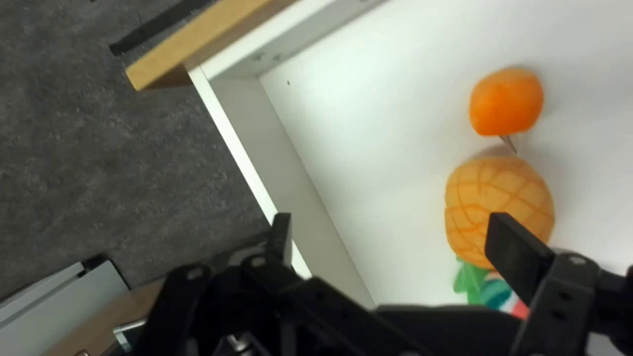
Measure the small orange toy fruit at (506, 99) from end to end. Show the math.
Actual size ≈ 5.4 cm
Edge pixels: (506, 68), (506, 136)
Size in pixels = 136 − 68 = 68 px
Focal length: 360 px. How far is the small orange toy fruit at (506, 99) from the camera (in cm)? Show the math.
Distance = focal length × actual size / size in pixels = 360 × 5.4 / 68 = 28.6 cm
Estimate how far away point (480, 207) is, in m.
0.28
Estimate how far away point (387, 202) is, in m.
0.37
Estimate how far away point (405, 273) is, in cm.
38.9
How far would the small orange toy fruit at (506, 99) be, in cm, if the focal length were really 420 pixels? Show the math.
Distance = focal length × actual size / size in pixels = 420 × 5.4 / 68 = 33.4 cm
